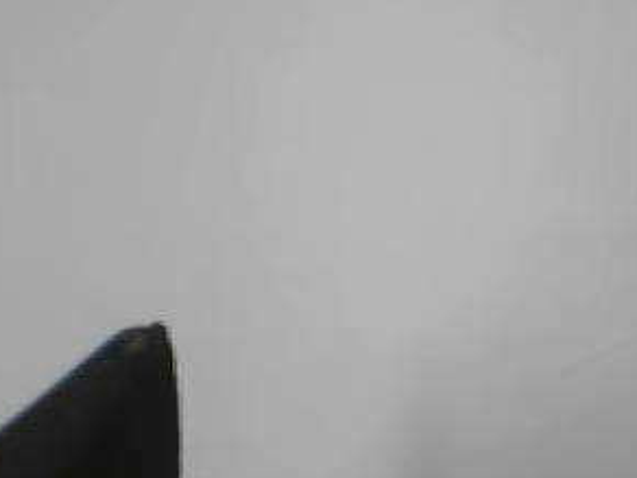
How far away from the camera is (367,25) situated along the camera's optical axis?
1.088ft

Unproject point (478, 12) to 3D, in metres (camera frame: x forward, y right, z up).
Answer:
(0.325, 0.050, 0.070)

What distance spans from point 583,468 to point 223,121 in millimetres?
147

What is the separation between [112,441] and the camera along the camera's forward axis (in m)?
0.103

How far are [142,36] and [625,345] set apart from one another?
17.7 cm

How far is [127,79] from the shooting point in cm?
34.4

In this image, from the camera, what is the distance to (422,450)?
0.307m

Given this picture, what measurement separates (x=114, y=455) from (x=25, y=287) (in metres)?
0.243

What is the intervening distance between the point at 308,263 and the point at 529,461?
8.4cm

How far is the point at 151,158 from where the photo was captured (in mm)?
337

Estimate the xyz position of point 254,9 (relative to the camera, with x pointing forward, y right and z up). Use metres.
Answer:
(0.340, -0.021, 0.073)

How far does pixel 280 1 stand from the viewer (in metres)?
0.339

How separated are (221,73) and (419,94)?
0.208 feet

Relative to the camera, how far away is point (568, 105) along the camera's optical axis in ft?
1.034

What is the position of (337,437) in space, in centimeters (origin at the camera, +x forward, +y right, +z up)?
(31.2, 0.6, -5.5)

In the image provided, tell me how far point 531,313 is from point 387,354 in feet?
0.141

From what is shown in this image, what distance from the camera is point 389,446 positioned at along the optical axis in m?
0.309

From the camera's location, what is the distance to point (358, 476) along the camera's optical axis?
1.013 ft
